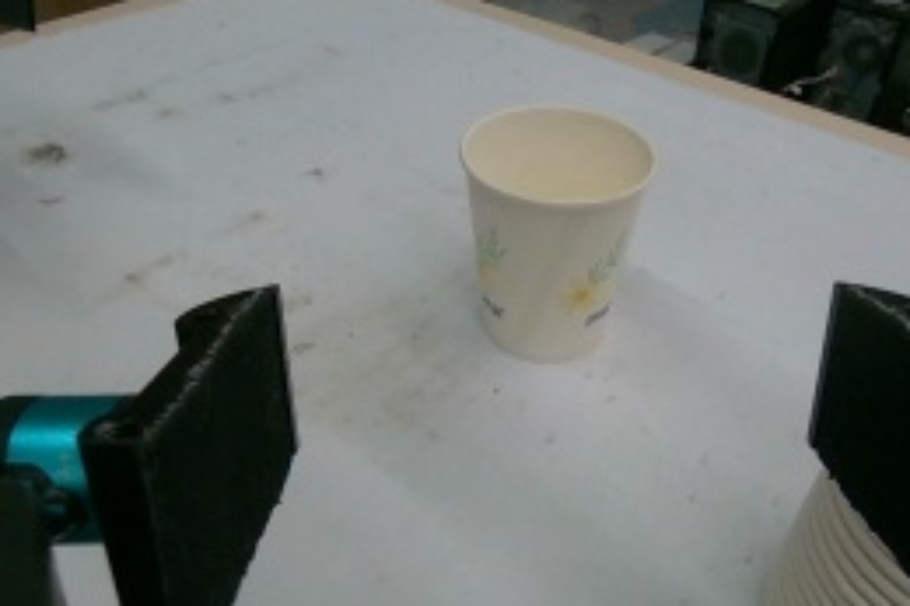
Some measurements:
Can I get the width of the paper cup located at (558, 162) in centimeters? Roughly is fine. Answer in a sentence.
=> Measured across, the paper cup located at (558, 162) comes to 6 cm.
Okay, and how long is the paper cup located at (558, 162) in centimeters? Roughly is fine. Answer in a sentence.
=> Judging from the image, the paper cup located at (558, 162) is about 10 cm long.
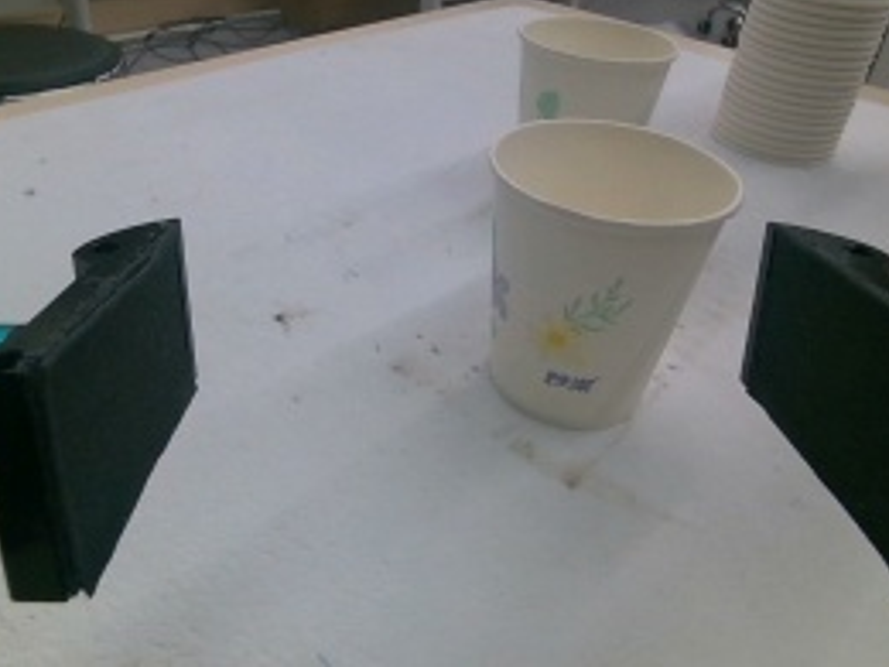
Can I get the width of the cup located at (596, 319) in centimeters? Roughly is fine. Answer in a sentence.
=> Measured across, the cup located at (596, 319) comes to 6 cm.
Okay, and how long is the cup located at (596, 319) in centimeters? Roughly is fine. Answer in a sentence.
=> Judging from the image, the cup located at (596, 319) is about 10 cm long.
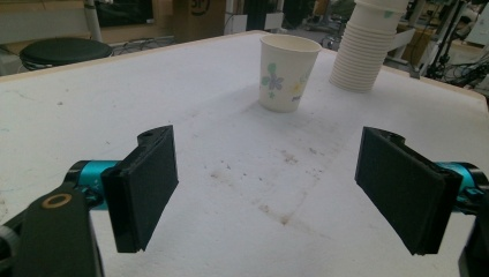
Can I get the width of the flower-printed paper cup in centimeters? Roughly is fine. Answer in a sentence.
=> Measured across, the flower-printed paper cup comes to 6 cm.
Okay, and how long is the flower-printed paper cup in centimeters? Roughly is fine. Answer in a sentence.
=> Judging from the image, the flower-printed paper cup is about 10 cm long.
